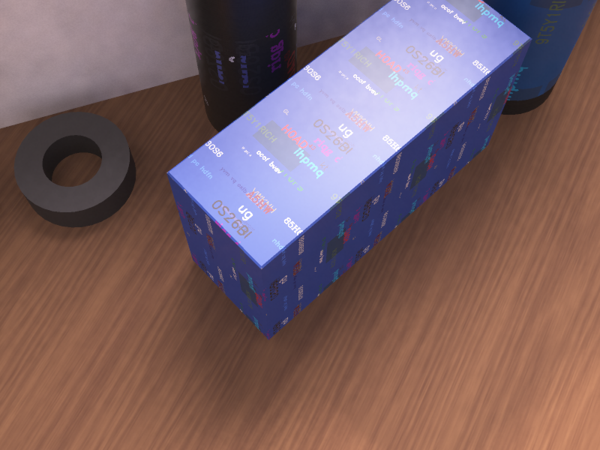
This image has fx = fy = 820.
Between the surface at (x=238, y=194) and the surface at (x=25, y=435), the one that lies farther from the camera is the surface at (x=25, y=435).
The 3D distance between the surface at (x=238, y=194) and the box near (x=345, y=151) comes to 0.05 m.
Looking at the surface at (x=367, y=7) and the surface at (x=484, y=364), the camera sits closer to the surface at (x=484, y=364).
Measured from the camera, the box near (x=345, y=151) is 0.35 m away.
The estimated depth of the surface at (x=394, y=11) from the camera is 0.39 m.
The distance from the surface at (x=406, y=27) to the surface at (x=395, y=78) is 0.03 m.
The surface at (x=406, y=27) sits 0.38 m from the camera.
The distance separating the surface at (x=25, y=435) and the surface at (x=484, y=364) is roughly 0.23 m.
